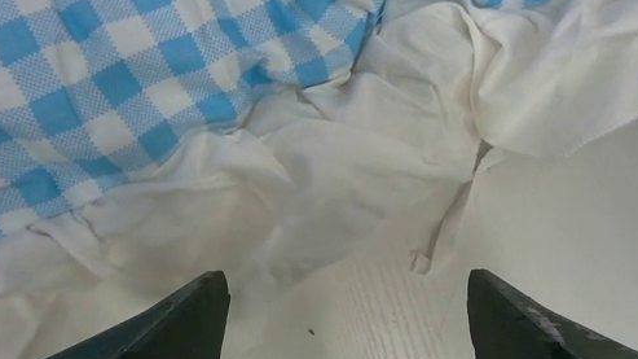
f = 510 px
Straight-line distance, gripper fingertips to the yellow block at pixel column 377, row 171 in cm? Yellow block not visible.
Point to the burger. Not in this picture.
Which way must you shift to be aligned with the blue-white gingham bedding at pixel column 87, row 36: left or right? Left.
